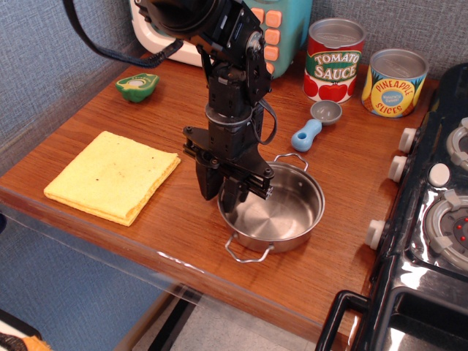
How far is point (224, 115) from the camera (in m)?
0.368
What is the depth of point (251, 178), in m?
0.406
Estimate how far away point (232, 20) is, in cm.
29.6
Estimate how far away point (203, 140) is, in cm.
41.5
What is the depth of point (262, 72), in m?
0.350
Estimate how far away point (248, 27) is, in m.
0.310
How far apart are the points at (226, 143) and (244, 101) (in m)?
0.042
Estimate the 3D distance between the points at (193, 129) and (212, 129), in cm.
4.5
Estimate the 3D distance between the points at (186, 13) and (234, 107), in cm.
12.0
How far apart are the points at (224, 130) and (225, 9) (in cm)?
11.3
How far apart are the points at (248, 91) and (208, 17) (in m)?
0.099
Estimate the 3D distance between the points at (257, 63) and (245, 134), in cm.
7.3
